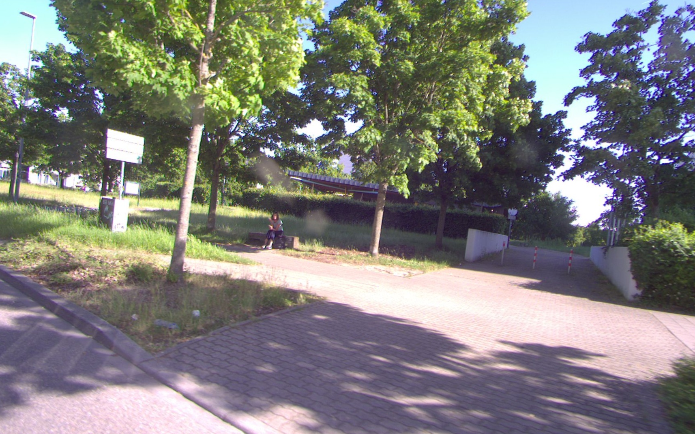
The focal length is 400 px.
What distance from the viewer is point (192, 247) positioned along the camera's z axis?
402 inches

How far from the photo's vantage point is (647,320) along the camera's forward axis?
7749 mm

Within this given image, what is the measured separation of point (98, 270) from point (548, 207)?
274 ft

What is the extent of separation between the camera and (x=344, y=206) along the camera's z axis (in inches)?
1203

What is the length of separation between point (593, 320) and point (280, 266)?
687 cm

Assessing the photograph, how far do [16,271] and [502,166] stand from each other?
17.0 metres

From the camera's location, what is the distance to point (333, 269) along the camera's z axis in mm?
10435

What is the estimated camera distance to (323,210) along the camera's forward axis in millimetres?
31477

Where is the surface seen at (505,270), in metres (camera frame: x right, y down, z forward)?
(5.87, 1.92, 14.56)

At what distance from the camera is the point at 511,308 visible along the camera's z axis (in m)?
7.74

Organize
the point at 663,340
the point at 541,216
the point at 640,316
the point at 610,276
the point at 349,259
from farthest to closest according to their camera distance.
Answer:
the point at 541,216
the point at 610,276
the point at 349,259
the point at 640,316
the point at 663,340

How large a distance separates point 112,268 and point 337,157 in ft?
28.0

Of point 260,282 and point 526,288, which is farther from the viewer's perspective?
point 526,288

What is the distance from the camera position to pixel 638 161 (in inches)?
544

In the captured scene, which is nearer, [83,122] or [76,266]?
[76,266]

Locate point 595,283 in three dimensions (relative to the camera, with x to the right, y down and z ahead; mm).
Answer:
(8111, 2108, 12719)

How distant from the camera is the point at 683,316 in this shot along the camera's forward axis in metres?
8.53

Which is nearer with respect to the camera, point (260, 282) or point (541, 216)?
point (260, 282)

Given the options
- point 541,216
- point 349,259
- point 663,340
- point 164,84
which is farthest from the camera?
point 541,216

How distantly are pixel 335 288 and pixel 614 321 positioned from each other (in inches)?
210

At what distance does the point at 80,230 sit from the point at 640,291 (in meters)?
14.4

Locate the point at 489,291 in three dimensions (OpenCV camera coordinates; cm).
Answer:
(340, 173, 944)

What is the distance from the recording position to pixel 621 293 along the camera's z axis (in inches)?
422
